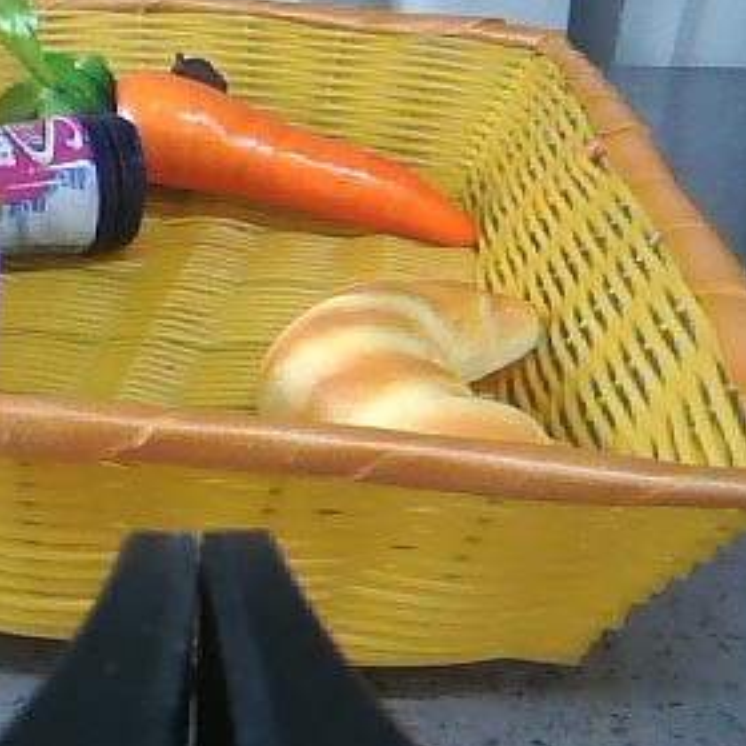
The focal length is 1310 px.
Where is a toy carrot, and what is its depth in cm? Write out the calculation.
Location: (209, 139)
Edges: (17, 57), (473, 242)
Size in pixels = √((473 − 17)² + (242 − 57)²) = 492 px
Physical size ≈ 18.1 cm
Distance from the camera = focal length × physical size ÷ size in pixels = 1310 × 18.1 ÷ 492 = 48.2 cm
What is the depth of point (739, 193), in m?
0.55
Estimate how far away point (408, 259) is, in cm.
46.3
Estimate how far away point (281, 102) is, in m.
0.56
